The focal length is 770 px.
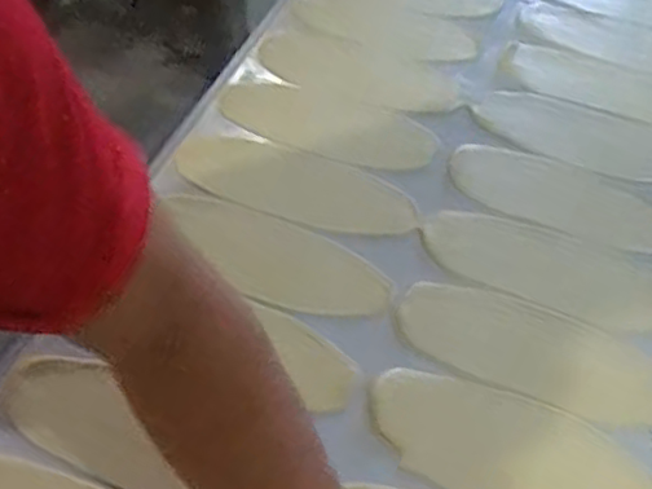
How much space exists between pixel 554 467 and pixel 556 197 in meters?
0.284

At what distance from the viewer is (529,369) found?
0.611m

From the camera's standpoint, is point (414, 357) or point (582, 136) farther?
point (582, 136)

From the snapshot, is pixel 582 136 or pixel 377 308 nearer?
pixel 377 308

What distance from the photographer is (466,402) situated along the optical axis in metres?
0.593

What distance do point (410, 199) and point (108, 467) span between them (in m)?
0.360

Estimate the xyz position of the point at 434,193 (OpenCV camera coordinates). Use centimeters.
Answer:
(10.3, -4.9, 73.6)

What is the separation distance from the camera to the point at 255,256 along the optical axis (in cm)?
66.9

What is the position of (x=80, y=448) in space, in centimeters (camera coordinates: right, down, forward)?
(-17.8, 14.8, 55.6)

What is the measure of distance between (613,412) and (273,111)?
1.462 ft

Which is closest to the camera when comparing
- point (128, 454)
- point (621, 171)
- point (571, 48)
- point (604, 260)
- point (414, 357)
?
point (128, 454)

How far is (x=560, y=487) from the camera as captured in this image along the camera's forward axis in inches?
21.83

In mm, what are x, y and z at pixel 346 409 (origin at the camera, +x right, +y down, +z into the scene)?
(15, 125, 581)

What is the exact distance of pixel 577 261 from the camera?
2.277ft

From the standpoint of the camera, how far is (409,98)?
0.836 m

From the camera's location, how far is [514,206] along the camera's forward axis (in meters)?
0.734

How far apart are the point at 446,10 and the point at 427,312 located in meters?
0.476

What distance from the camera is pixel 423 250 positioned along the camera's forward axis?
2.254 ft

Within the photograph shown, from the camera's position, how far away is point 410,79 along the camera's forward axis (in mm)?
867

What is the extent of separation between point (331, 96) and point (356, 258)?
239 mm

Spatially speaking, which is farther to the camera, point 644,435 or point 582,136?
point 582,136

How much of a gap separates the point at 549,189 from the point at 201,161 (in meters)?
0.342

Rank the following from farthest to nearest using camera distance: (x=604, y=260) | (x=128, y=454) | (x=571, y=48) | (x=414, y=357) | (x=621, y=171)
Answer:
1. (x=571, y=48)
2. (x=621, y=171)
3. (x=604, y=260)
4. (x=414, y=357)
5. (x=128, y=454)
